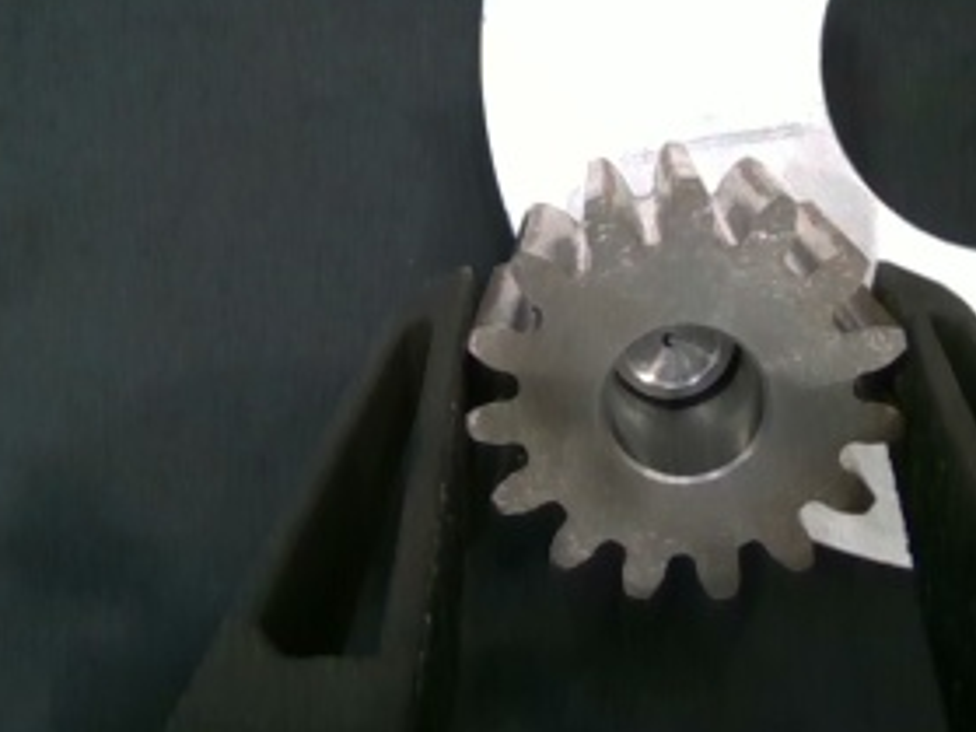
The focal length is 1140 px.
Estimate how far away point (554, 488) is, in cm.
11.0
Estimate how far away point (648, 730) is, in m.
0.17
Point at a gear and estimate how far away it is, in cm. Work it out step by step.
Location: (739, 404)
Edge pixels: (505, 373), (872, 373)
Apparent size = 872 - 505 = 367 px
True size ≈ 3.4 cm
Depth = focal length · true size / apparent size = 1140 · 3.4 / 367 = 10.6 cm
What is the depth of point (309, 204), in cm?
16.1
